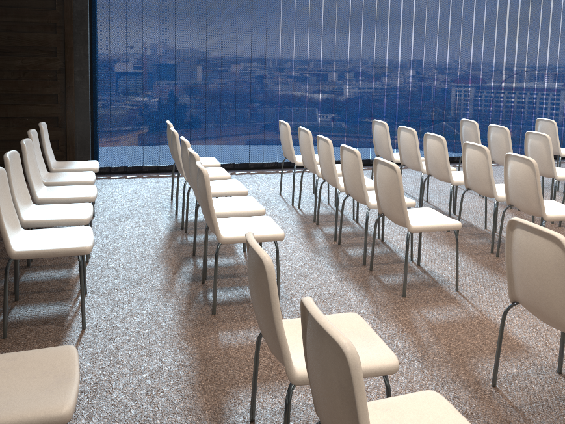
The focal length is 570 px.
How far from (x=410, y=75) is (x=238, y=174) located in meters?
3.07

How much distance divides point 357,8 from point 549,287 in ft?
20.5

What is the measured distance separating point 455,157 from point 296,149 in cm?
261

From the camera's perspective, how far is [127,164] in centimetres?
747

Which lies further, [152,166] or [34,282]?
[152,166]

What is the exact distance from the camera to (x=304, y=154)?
5662 millimetres

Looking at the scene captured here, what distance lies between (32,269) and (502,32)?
24.6 ft

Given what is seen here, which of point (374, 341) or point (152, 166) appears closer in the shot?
point (374, 341)

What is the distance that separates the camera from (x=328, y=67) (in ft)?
25.9

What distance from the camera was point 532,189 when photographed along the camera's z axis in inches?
167

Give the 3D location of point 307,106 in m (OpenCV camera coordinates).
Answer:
(0.35, -1.48, 7.94)

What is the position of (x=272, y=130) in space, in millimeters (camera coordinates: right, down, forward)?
(-137, -1140, 7925)

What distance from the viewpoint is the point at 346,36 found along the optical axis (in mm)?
7874

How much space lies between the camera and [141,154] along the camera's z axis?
753 cm

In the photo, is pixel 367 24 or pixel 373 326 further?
pixel 367 24

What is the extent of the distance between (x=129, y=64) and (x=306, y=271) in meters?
4.19

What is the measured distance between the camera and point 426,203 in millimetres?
6464

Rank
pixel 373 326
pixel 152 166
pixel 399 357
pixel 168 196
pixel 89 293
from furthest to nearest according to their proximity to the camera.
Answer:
pixel 152 166
pixel 168 196
pixel 89 293
pixel 373 326
pixel 399 357

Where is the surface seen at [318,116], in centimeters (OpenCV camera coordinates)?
(51, -137, 809)

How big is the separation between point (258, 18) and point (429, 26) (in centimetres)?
263

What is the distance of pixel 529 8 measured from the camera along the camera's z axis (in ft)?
28.2

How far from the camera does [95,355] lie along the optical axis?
3.15 m

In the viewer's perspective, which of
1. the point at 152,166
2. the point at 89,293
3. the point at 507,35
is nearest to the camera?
the point at 89,293
